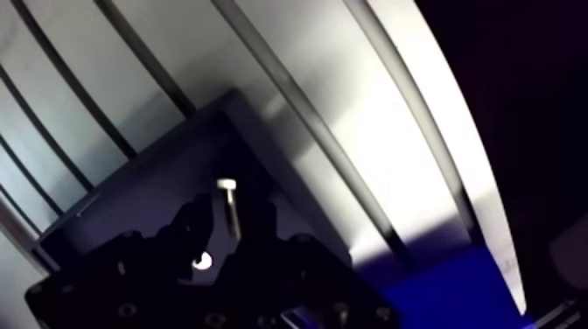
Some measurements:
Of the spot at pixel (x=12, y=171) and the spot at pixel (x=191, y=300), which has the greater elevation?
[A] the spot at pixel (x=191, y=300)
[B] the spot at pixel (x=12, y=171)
A
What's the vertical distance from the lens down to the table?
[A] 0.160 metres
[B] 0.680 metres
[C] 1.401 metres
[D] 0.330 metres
A
